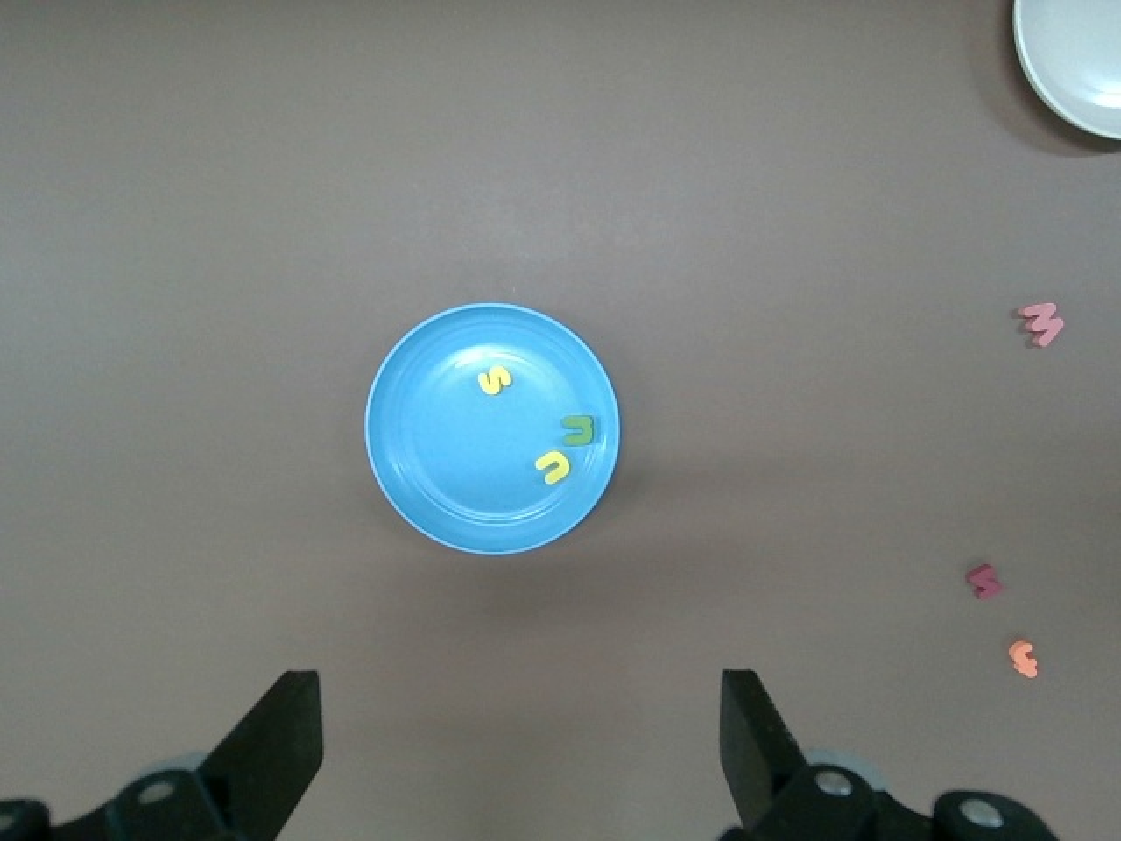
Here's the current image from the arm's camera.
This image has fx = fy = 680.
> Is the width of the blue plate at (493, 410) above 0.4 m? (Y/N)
N
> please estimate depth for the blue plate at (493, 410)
54.3 cm
